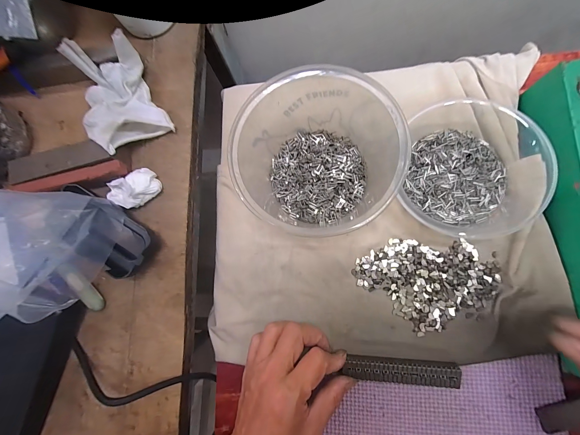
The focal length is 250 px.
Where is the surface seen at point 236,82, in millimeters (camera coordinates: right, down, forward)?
(-82, -208, 387)

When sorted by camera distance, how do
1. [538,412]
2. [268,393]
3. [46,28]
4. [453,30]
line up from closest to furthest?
[268,393]
[538,412]
[46,28]
[453,30]

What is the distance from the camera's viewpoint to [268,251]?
0.857ft

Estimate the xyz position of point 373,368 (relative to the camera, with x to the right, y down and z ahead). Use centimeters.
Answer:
(7.4, 13.4, 22.4)

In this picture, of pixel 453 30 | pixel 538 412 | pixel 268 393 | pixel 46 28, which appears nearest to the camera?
pixel 268 393

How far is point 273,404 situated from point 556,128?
316mm

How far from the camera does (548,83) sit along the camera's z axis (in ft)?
0.717

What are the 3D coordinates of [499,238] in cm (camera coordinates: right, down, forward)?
(19.1, 1.9, 22.9)

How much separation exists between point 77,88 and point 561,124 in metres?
0.483

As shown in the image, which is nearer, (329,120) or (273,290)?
(273,290)

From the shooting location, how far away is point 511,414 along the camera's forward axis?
8.45 inches

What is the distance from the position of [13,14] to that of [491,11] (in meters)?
0.523

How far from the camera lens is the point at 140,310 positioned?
0.792 feet

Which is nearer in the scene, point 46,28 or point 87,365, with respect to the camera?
point 87,365

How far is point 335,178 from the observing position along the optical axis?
0.250 m

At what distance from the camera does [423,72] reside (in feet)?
0.902

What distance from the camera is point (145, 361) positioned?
9.29 inches

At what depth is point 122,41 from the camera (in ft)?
0.786

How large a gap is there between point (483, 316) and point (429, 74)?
9.81 inches

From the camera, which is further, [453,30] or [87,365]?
[453,30]

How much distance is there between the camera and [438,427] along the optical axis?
221 mm

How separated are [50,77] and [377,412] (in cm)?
48.9

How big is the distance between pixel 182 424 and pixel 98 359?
0.102 meters
